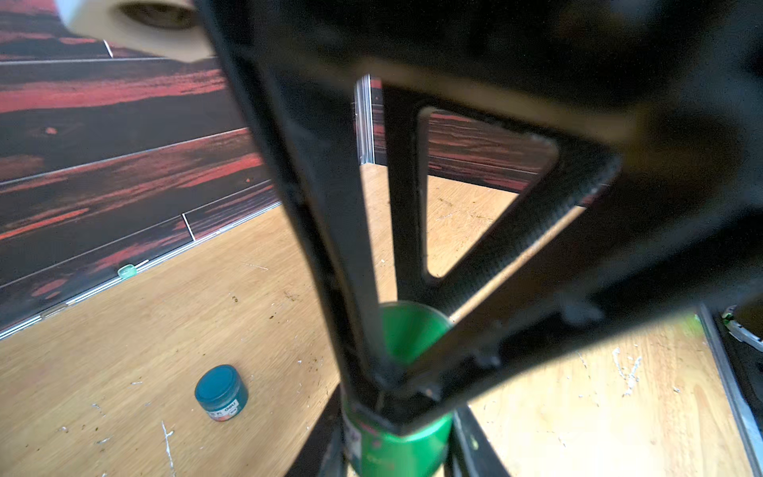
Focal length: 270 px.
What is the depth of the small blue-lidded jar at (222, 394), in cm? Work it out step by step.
Actual size ≈ 4.4 cm
Edges: (207, 371), (236, 414)
Size in the image = √((236 − 207)² + (414 − 371)²) = 52 px
Distance = focal length × actual size ÷ size in the image = 270 × 4.4 ÷ 52 = 22.8 cm
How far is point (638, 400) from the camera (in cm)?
24.9
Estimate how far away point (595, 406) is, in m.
0.246
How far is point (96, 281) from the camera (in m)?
0.400
